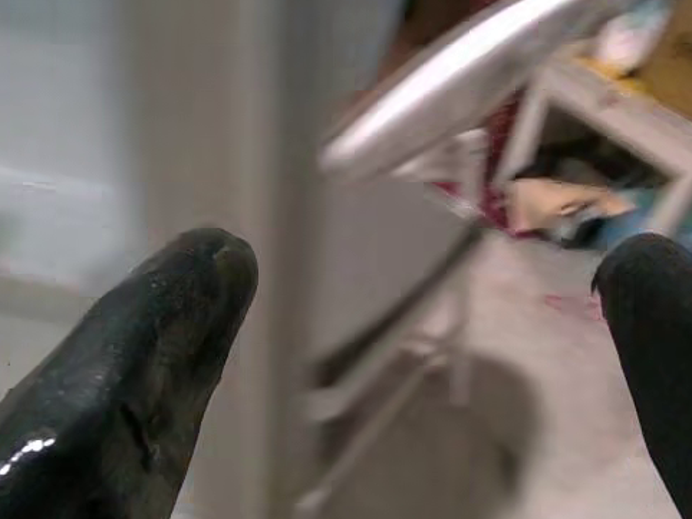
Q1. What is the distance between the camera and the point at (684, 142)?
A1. 100.8 cm

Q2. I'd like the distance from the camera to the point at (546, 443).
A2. 92.2 cm

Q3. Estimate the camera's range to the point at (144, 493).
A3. 6.7 cm

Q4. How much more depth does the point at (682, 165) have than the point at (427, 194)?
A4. 24.2 cm

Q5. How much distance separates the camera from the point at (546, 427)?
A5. 94.3 cm

